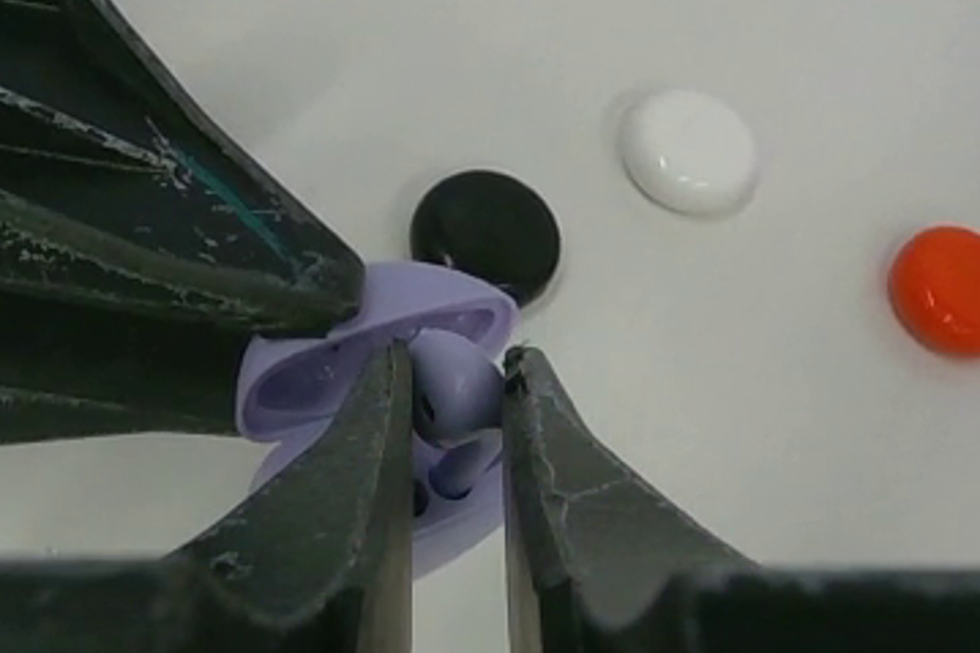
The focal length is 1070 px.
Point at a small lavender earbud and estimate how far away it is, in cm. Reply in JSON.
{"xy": [468, 405], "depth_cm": 14.5}
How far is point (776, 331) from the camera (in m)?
0.365
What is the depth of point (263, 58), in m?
0.373
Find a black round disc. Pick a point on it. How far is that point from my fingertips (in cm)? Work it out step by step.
Where the fingertips would meet: pixel (464, 367), depth: about 14.9 cm
Black round disc: pixel (481, 236), depth: about 33.8 cm
Forward = object depth - fingertip depth = 33.8 - 14.9 = 18.9 cm
Right of the fingertips: about 0.3 cm
Down from the fingertips: about -2.0 cm
Total distance = sqrt(forward^2 + right^2 + down^2) = sqrt(18.9^2 + 0.3^2 + (-2.0)^2) = 19.0 cm
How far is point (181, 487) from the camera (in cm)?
29.5
